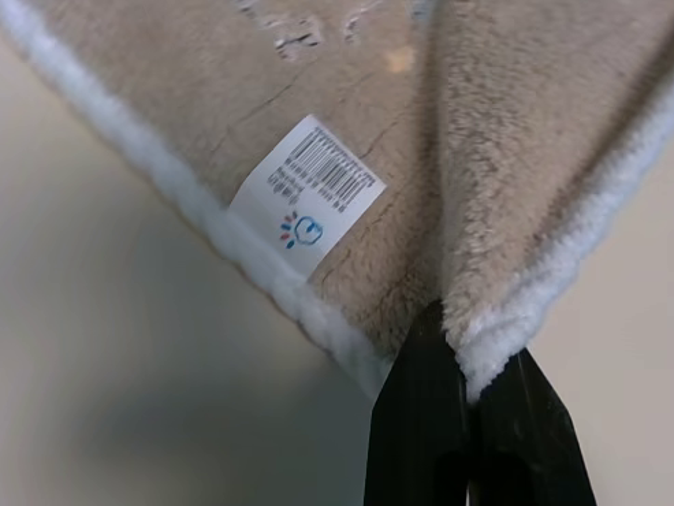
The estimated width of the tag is 26 mm.
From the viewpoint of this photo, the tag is 114 mm away.
